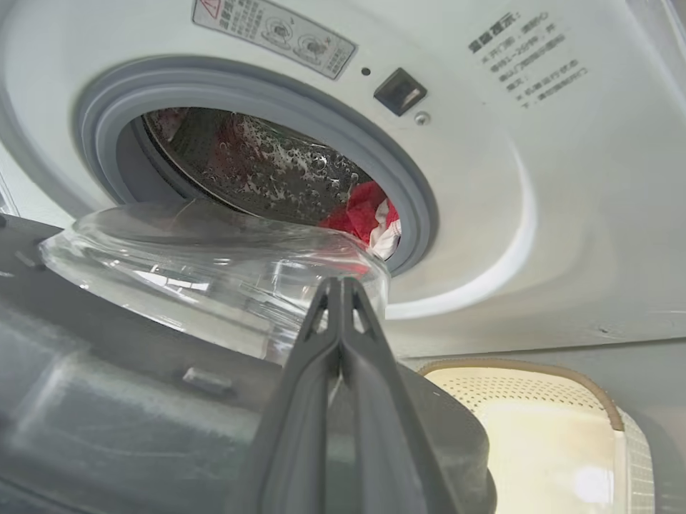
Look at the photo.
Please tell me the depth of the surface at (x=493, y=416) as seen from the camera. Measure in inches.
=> Approximately 18.1 inches.
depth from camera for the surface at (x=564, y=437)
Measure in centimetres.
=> Around 42.5 centimetres.
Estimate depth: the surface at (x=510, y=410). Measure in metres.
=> It's 0.458 metres away.
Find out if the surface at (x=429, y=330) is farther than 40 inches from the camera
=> no
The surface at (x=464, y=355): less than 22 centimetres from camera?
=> no
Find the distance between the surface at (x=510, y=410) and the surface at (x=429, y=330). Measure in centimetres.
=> Looks like 15.0 centimetres.
